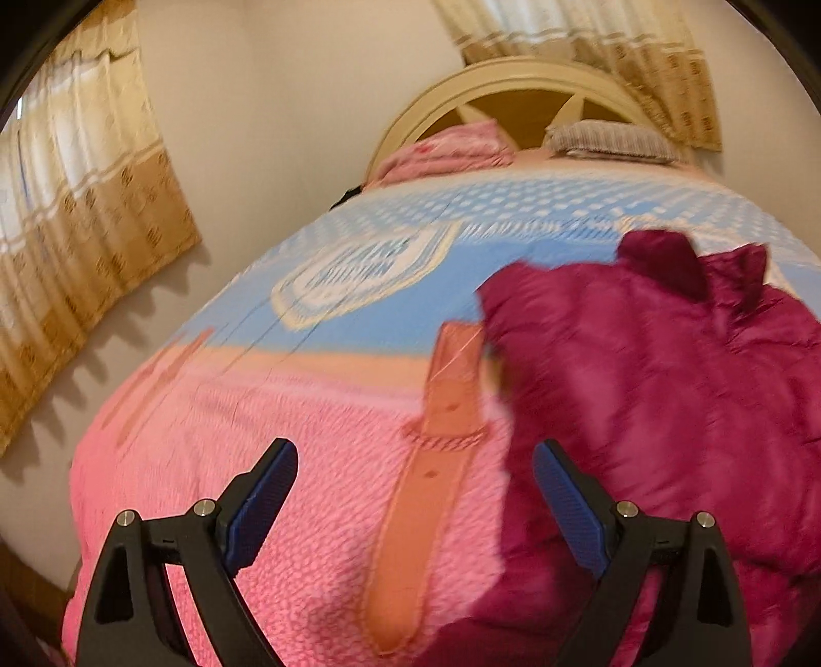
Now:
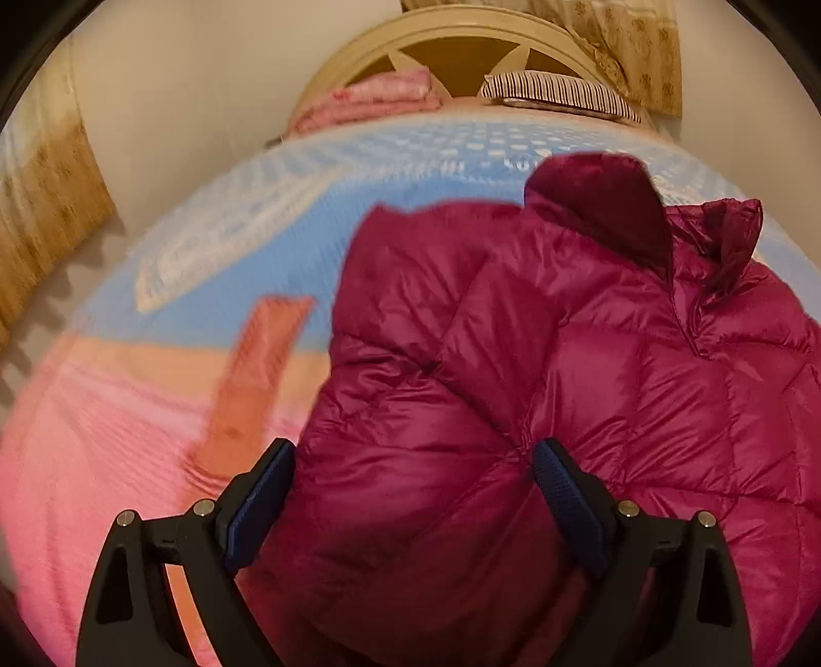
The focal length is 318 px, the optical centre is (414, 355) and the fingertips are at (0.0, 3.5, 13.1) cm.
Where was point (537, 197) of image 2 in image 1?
[628, 260]
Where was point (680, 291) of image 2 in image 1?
[720, 315]
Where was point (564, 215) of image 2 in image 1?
[646, 273]
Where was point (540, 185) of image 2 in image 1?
[629, 253]
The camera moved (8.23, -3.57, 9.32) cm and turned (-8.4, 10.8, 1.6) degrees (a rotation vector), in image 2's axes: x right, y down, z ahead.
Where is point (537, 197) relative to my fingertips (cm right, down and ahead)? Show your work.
In image 1: (628, 260)
Lens distortion: too large to triangulate
Depth by eye ≈ 18.5 cm
Right of the camera ≈ 8.3 cm
Down from the camera ≈ -10.7 cm
From the fingertips = (right, down, depth) - fingertips = (8.3, -10.7, 18.5) - (0.0, 3.5, 13.1) = (8.3, -14.2, 5.4) cm
Would the fingertips close on that exact spot? no
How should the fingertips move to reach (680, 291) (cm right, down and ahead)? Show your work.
In image 1: (720, 315)
Lens distortion: too large to triangulate
Depth by eye ≈ 13.8 cm
Right of the camera ≈ 15.9 cm
Down from the camera ≈ -3.8 cm
From the fingertips = (right, down, depth) - fingertips = (15.9, -3.8, 13.8) - (0.0, 3.5, 13.1) = (15.9, -7.3, 0.7) cm
Would the fingertips close on that exact spot? no
